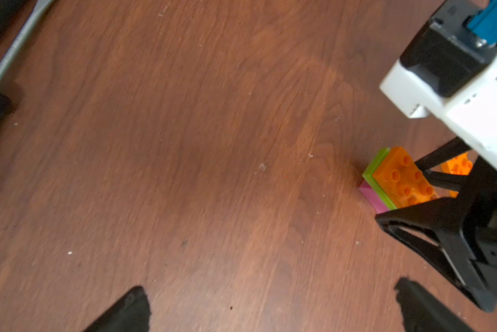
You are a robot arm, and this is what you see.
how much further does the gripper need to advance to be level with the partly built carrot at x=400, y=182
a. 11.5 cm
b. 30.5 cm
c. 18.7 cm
a
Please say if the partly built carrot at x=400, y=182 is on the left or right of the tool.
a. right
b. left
a
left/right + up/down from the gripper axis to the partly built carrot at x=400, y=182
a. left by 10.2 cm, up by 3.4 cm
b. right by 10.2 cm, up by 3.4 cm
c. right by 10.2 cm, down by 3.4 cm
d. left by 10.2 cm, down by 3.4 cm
c
